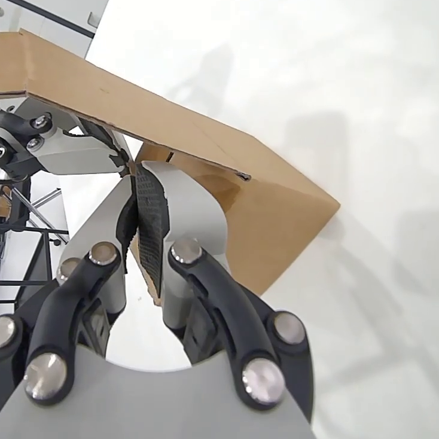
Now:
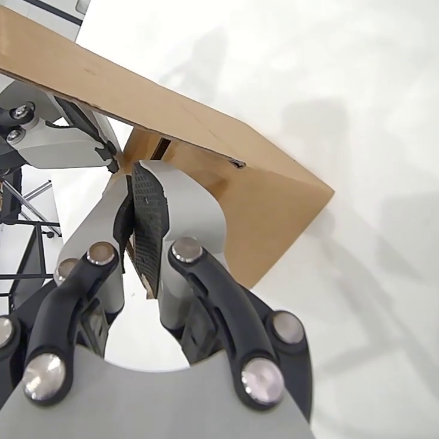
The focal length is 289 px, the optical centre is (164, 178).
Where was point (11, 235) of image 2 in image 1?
[19, 242]
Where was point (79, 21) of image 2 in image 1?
[91, 34]
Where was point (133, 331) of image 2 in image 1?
[142, 336]
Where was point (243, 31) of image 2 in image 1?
[249, 47]
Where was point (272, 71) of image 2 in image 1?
[277, 85]
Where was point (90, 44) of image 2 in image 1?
[102, 57]
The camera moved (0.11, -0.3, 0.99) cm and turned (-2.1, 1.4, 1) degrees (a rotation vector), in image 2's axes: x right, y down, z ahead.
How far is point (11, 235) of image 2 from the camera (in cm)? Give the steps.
In image 1: (19, 242)
Lens distortion: small
With the camera's turn undone = (19, 242) rotated by (2.1, -1.4, -1) degrees = (12, 234)
Parallax in x = 12 − 11 = 1 px, too small to triangulate
Depth ≈ 320.5 cm
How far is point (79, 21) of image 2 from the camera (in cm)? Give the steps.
In image 1: (91, 34)
Lens distortion: small
With the camera's turn undone = (91, 34) rotated by (2.1, -1.4, -1) degrees = (79, 21)
Parallax in x = 79 − 79 = 0 px, too small to triangulate
Depth ≈ 74.7 cm
